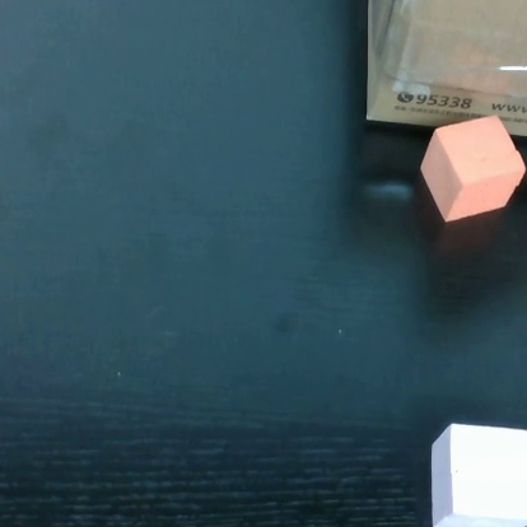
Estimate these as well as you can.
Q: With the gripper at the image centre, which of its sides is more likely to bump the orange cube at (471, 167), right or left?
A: right
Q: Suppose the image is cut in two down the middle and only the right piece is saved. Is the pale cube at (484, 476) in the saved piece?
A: yes
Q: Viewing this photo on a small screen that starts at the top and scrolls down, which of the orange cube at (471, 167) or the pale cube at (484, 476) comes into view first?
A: the orange cube
